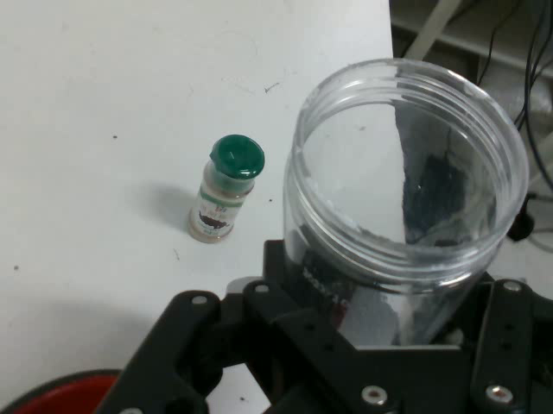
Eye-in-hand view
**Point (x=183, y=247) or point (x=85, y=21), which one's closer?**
point (x=183, y=247)

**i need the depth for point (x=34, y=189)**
0.411m

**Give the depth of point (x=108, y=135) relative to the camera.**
0.454m

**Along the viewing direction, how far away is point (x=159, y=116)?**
0.480m

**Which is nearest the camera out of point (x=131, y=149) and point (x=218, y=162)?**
point (x=218, y=162)

